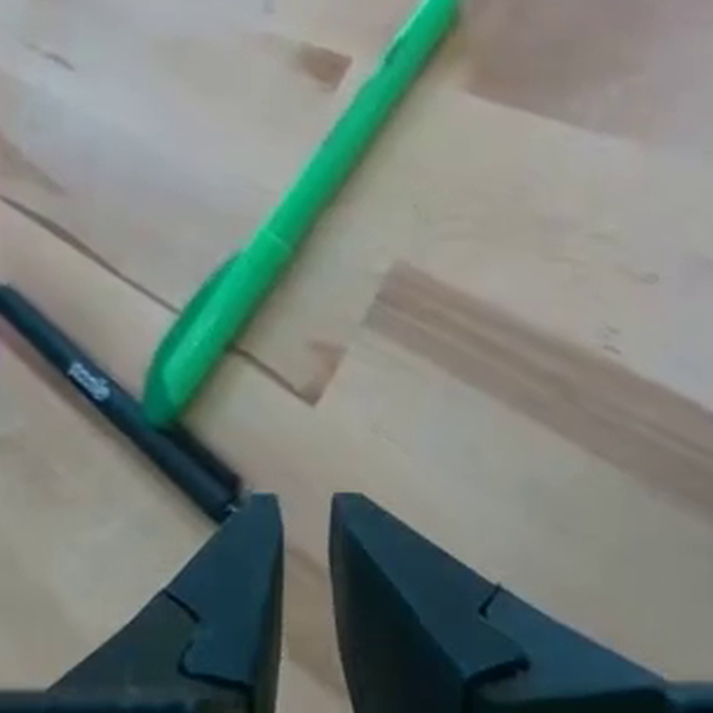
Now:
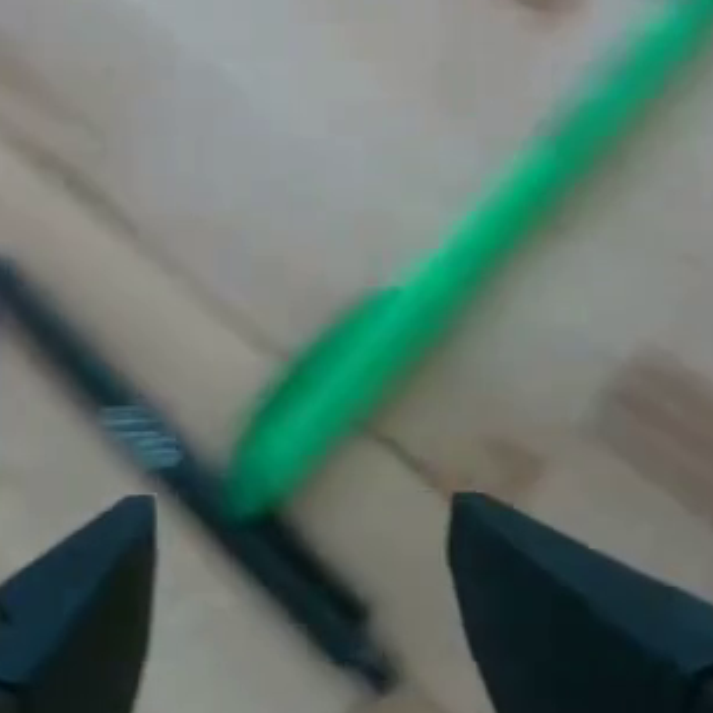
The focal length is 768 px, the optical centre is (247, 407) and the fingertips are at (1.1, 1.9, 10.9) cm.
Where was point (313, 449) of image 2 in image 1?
[198, 369]
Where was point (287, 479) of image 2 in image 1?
[182, 393]
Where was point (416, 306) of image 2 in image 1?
[253, 257]
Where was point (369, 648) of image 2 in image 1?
[238, 505]
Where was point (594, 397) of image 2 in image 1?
[369, 302]
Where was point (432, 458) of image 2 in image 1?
[274, 361]
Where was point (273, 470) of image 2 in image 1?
[173, 388]
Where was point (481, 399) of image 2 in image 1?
[301, 317]
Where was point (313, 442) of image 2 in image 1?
[198, 364]
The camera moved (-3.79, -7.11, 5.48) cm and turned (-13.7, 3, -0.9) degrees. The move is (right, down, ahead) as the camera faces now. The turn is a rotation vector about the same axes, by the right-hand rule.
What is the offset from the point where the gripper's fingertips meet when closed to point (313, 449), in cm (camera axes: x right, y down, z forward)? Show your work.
In image 1: (198, 369)
Lens distortion: small
With the camera's turn undone = (198, 369) rotated by (13.7, -3, 0.9) degrees = (156, 177)
Disparity in y = 177 − 449 = -272 px
Pixels from centre = 177 − 407 = -230 px
Depth = (focal length × move down − pixels from centre × move ahead) ÷ disparity = (768 × (-7.11) − (-230) × 5.48) ÷ (-272) = (-5460.48 − (-1260.4)) ÷ (-272) = -4200.08 ÷ (-272) = 15.4 cm
Right of the camera = (x − centre x) × depth ÷ focal length = (313 − 247) × 15.4 ÷ 768 = 1.3 cm
Down from the camera = (y − centre y) × depth ÷ focal length = (449 − 407) × 15.4 ÷ 768 = 0.8 cm
From the fingertips = (right, down, depth) − fingertips = (1.3, 0.8, 15.4) − (1.1, 1.9, 10.9) = (0.2, -1.1, 4.5) cm
Is that point where the fingertips would close? no
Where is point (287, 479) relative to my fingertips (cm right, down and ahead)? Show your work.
In image 1: (182, 393)
Lens distortion: small
With the camera's turn undone = (182, 393) rotated by (13.7, -3, 0.9) degrees = (140, 203)
Disparity in y = 203 − 479 = -276 px
Pixels from centre = 203 − 407 = -204 px
Depth = (focal length × move down − pixels from centre × move ahead) ÷ disparity = (768 × (-7.11) − (-204) × 5.48) ÷ (-276) = (-5460.48 − (-1117.92)) ÷ (-276) = -4342.56 ÷ (-276) = 15.7 cm
Right of the camera = (x − centre x) × depth ÷ focal length = (287 − 247) × 15.7 ÷ 768 = 0.8 cm
Down from the camera = (y − centre y) × depth ÷ focal length = (479 − 407) × 15.7 ÷ 768 = 1.5 cm
From the fingertips = (right, down, depth) − fingertips = (0.8, 1.5, 15.7) − (1.1, 1.9, 10.9) = (-0.3, -0.4, 4.8) cm
Is that point where the fingertips would close? no
